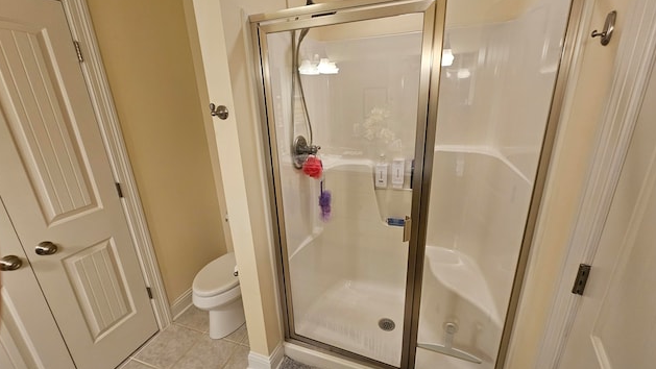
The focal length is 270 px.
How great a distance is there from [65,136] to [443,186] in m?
2.14

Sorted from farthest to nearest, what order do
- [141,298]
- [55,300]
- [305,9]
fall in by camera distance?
[141,298] → [55,300] → [305,9]

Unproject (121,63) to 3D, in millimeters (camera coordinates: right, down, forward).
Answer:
(-1153, -679, 1494)

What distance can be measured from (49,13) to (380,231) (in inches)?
83.0

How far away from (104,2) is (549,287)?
238 cm

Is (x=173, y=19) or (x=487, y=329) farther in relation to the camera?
(x=173, y=19)

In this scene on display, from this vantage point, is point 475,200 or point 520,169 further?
point 475,200

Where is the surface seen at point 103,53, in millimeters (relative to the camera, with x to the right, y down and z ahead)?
(-1184, -692, 1412)

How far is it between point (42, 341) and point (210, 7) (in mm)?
1696

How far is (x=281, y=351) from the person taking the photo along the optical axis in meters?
1.59

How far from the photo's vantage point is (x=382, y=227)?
6.29ft

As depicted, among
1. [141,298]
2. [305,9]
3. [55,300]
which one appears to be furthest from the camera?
[141,298]

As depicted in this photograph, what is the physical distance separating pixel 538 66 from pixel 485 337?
1300mm

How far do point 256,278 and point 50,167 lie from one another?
1.10m

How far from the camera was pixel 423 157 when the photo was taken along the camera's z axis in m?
1.07

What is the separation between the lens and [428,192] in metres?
1.10

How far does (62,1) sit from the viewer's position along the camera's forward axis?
4.09ft

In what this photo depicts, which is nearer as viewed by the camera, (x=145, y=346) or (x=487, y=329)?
(x=487, y=329)

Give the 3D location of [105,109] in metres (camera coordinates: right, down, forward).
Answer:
(-1.19, -0.40, 1.43)

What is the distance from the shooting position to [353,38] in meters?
1.72

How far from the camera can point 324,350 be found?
1547mm

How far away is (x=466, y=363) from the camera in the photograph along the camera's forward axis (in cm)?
143

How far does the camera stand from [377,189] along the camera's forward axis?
1872 millimetres
